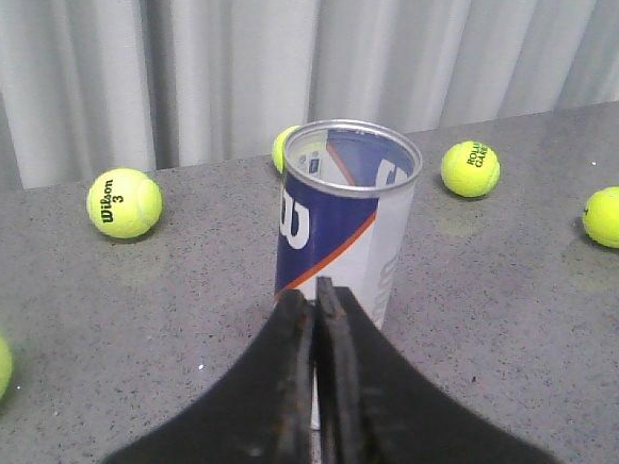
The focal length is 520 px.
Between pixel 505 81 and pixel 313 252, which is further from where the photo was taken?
pixel 505 81

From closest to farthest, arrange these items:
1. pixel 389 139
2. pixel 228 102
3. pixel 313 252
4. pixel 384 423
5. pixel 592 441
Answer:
1. pixel 384 423
2. pixel 313 252
3. pixel 389 139
4. pixel 592 441
5. pixel 228 102

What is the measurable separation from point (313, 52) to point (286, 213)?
1.397 ft

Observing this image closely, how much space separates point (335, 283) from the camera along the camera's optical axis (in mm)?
285

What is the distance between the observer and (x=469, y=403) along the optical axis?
401 millimetres

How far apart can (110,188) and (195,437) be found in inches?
18.08

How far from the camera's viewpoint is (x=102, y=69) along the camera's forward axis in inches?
21.83

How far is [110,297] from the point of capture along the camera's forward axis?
1.509 ft

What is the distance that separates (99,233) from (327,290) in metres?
0.459

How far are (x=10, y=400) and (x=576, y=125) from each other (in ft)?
2.739

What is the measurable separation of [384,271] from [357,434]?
222 millimetres

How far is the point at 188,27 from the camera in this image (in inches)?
21.89

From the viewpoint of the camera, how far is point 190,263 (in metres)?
0.503

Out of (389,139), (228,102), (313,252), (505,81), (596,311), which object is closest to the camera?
(313,252)

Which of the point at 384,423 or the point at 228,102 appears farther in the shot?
the point at 228,102

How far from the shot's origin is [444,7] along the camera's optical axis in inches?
27.55

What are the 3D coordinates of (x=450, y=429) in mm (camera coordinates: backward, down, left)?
(-67, 25, -18)

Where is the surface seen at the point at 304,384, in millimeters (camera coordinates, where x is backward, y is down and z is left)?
(-88, 25, 1)

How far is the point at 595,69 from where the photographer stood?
3.021ft

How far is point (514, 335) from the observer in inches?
18.11

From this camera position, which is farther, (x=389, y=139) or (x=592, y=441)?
(x=592, y=441)

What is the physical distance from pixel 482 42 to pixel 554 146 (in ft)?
0.624

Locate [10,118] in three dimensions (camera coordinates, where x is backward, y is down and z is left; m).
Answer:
(-0.535, -0.116, 0.306)
